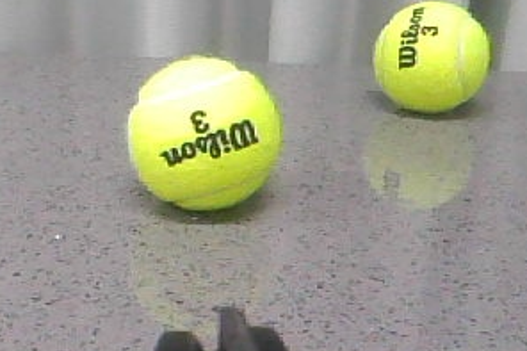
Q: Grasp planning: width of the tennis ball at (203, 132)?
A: 62 millimeters
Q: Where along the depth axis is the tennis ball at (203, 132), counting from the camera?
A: 339 millimeters
